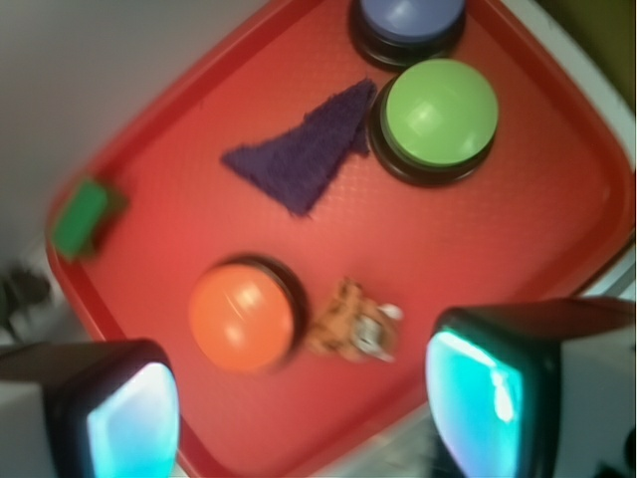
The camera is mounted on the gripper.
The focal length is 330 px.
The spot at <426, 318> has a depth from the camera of 25.0 centimeters.
